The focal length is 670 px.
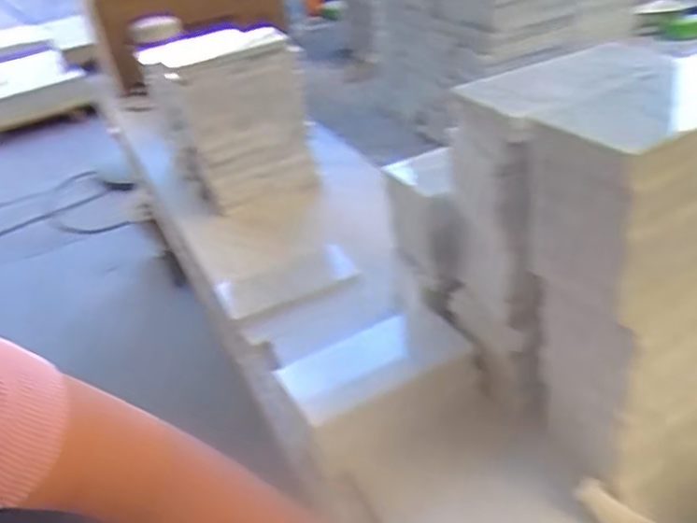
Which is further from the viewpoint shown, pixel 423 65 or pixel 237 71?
pixel 423 65

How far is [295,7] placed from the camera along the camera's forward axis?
164.5cm

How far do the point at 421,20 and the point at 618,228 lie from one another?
759 millimetres

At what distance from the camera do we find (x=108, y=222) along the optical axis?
8.600 ft

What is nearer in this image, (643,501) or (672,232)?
(672,232)

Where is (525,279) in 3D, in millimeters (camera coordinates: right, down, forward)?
(128, 13, 487)

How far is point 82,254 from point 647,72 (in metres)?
2.531

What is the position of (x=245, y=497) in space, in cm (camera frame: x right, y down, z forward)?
(-5.7, 13.1, 37.4)

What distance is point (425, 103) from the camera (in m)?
1.086

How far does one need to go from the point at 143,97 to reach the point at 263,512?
114.0 centimetres

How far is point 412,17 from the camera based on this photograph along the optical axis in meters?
1.068

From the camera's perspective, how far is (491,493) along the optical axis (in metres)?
0.512

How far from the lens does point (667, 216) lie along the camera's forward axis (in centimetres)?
37.8

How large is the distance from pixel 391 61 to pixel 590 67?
724mm

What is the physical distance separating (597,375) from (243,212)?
583 millimetres

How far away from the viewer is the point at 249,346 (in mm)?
724

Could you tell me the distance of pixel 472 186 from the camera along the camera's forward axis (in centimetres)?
52.2

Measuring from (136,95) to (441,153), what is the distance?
92.1cm

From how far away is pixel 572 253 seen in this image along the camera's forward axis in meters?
0.423

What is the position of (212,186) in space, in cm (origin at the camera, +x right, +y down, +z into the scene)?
(-18.7, -10.4, 92.9)

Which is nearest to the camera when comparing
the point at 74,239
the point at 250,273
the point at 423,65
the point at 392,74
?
the point at 250,273

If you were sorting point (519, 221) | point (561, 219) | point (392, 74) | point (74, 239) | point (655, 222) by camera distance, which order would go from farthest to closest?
point (74, 239), point (392, 74), point (519, 221), point (561, 219), point (655, 222)

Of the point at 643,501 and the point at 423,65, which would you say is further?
the point at 423,65
